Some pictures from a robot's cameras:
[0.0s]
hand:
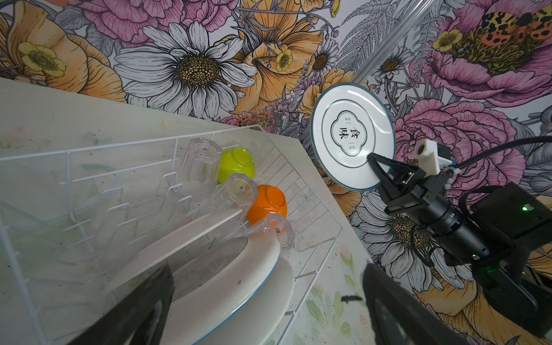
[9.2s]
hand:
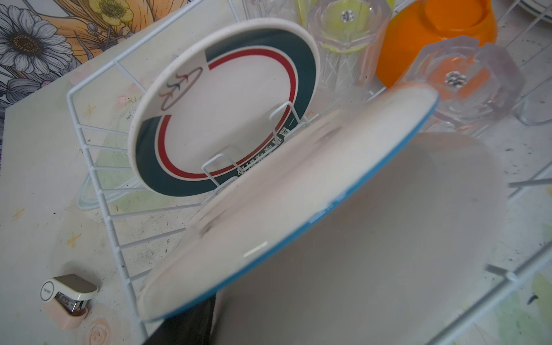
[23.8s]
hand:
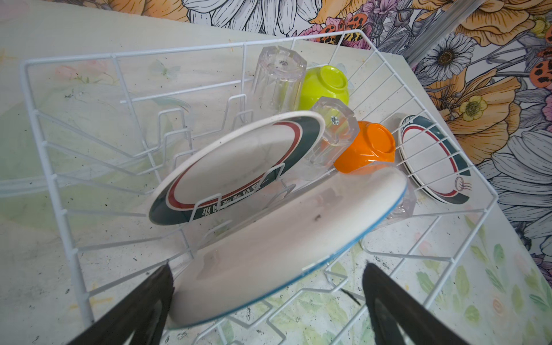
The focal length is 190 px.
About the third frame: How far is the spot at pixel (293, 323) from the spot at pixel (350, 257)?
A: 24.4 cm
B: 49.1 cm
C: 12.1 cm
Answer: C
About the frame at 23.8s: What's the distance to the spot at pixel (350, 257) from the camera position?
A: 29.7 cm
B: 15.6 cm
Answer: A
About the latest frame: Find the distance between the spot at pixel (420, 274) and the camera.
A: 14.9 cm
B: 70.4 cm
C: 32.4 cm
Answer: C
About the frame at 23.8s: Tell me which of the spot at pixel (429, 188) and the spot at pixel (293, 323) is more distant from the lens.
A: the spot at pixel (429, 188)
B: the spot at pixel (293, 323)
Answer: A
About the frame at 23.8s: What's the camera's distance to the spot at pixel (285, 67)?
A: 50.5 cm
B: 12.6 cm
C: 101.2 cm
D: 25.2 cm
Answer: D
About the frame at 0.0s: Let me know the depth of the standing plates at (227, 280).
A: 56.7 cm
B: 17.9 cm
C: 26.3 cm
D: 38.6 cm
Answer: B
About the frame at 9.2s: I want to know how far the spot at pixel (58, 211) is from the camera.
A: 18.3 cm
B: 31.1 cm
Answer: B
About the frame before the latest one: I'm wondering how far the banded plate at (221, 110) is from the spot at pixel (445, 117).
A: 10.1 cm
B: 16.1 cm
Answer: B
